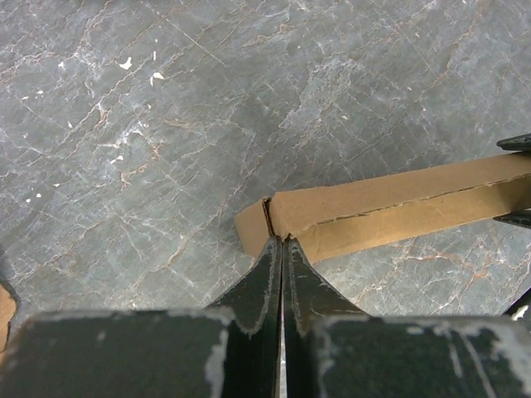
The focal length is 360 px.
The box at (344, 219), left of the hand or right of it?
The box at (344, 219)? right.
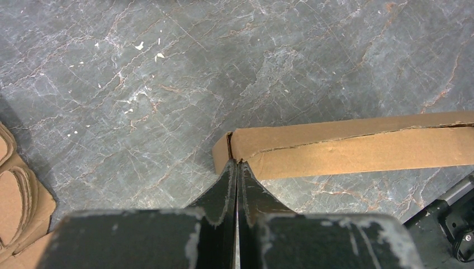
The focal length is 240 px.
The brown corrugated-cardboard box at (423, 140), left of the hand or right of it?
The brown corrugated-cardboard box at (423, 140)? right.
